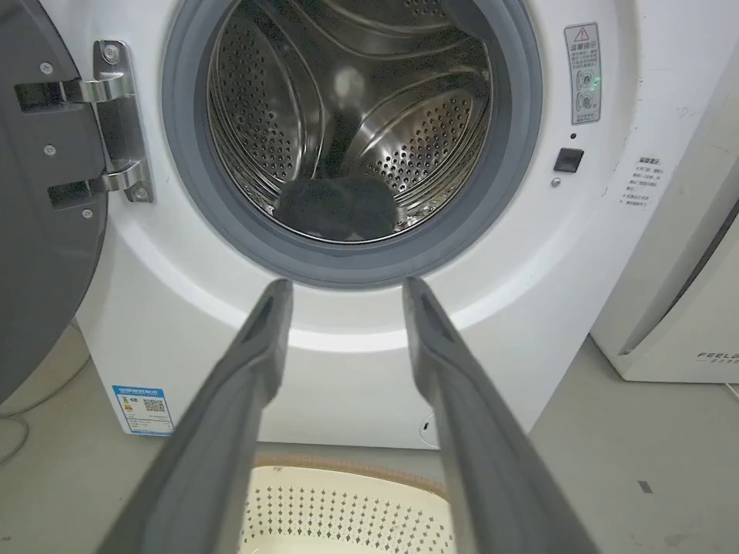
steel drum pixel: (405,139)
